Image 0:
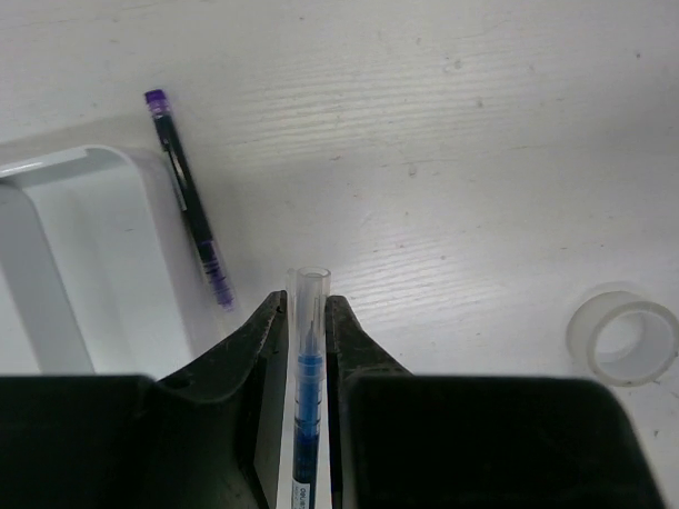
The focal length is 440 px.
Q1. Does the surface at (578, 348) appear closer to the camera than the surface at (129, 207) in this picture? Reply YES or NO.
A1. NO

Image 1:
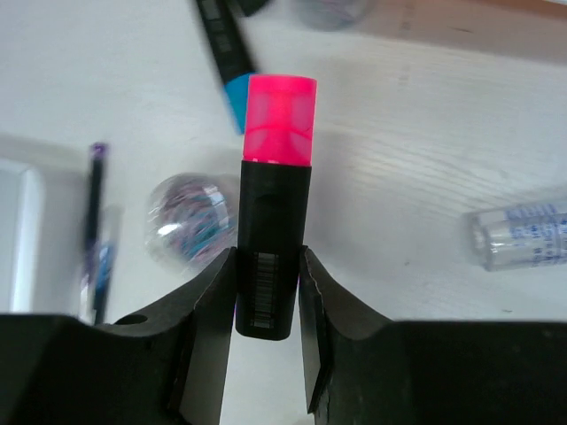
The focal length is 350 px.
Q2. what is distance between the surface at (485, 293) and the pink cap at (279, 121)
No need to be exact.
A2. 164 millimeters

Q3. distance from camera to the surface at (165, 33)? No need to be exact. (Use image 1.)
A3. 248 millimeters

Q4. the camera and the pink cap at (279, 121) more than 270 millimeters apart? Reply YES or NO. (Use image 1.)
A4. NO

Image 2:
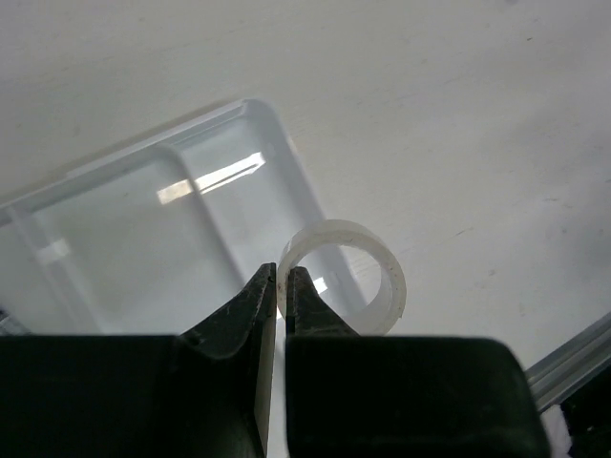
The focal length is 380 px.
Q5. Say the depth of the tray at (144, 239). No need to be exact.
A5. 262 millimeters

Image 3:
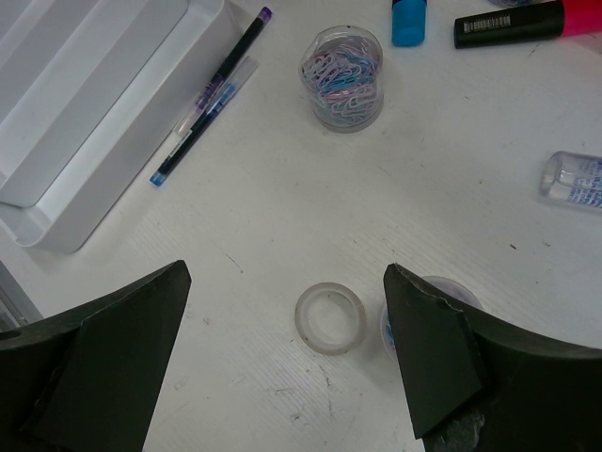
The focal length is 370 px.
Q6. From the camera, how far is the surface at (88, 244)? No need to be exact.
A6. 334 millimeters

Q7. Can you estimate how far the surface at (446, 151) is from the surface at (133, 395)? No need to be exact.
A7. 260 millimeters

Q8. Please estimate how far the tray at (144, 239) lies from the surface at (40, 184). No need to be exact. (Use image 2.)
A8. 76 millimeters

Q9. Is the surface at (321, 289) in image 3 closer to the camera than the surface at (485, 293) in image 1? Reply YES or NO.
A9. NO

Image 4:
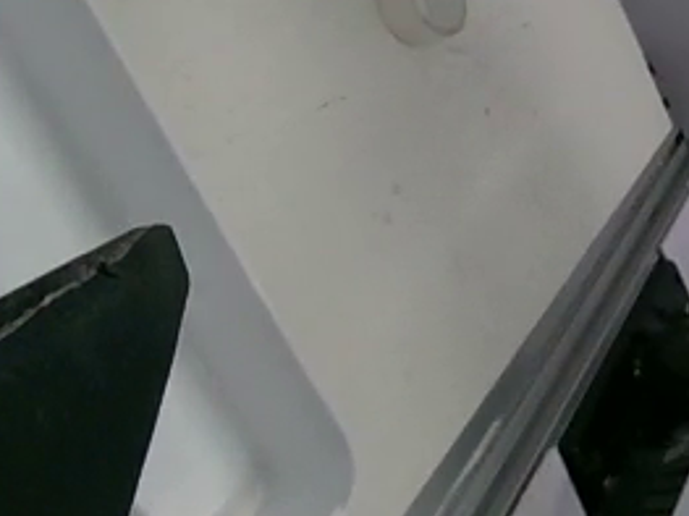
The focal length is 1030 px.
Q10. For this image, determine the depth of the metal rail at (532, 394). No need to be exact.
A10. 518 millimeters

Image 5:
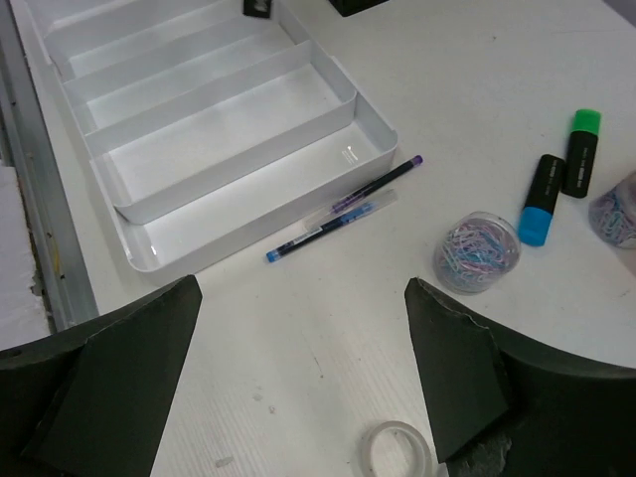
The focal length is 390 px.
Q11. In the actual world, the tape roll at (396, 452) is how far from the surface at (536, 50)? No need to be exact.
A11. 483 millimeters

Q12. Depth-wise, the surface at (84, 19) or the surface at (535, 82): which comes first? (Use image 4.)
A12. The surface at (84, 19)

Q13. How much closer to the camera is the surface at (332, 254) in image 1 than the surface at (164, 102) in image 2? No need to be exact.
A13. 43 millimeters

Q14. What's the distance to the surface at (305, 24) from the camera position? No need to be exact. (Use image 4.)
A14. 439 millimeters

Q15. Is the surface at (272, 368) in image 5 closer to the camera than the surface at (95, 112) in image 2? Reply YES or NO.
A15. NO

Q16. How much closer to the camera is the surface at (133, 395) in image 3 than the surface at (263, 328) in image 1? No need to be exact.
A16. 39 millimeters

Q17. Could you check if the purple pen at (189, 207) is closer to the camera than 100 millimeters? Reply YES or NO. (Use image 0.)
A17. NO

